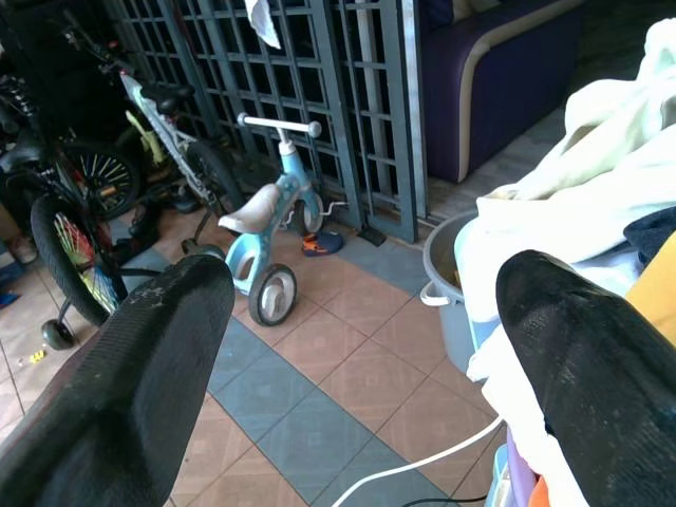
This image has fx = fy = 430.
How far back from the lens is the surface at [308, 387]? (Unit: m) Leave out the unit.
1.013
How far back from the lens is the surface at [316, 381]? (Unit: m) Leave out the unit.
1.019
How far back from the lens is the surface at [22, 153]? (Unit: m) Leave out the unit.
1.152
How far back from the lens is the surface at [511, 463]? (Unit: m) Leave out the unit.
0.275
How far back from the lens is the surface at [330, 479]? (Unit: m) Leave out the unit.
0.856
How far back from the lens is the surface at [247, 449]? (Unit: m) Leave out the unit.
0.937
